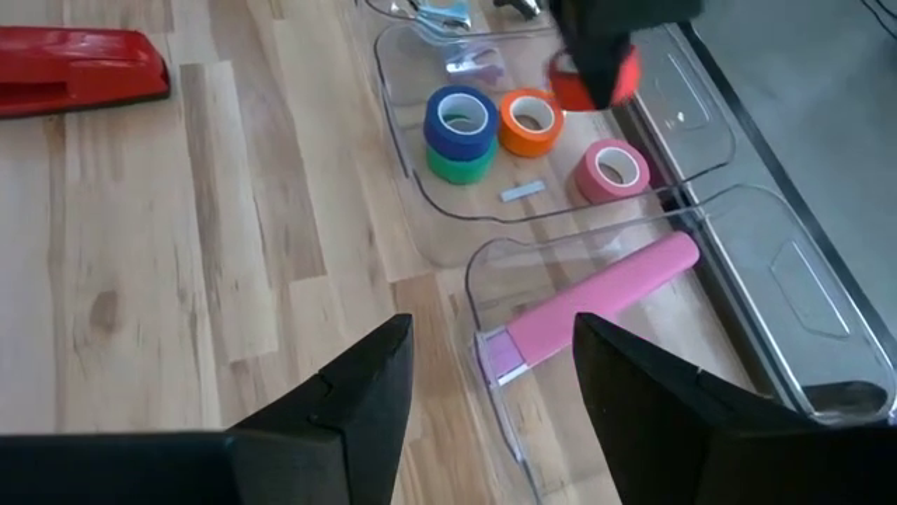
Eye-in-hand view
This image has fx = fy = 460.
Suppose the red stapler and the blue roll at 463,112 switched positions. On which side of the red stapler would the blue roll at 463,112 then be, right or left? Format: JSON -> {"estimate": "left"}
If I nudge the red stapler away from the blue roll at 463,112, which way does it travel in the photo, right or left? Format: JSON -> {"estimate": "left"}
